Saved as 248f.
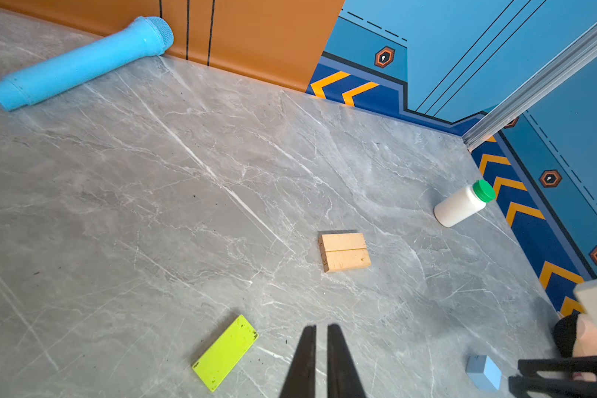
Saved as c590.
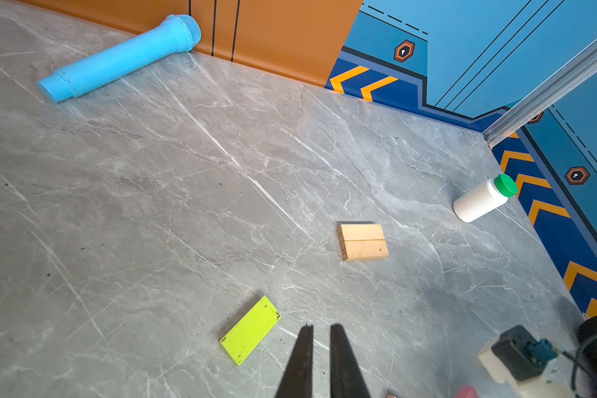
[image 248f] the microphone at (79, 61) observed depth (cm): 31.3
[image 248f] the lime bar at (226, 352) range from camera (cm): 25.0
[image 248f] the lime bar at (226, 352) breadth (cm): 3.1
